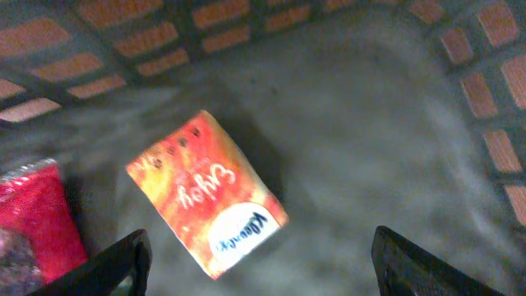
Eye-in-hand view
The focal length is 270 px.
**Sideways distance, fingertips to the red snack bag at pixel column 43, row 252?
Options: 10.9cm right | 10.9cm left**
10.9cm left

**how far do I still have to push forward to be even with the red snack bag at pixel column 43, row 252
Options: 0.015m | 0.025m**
0.025m

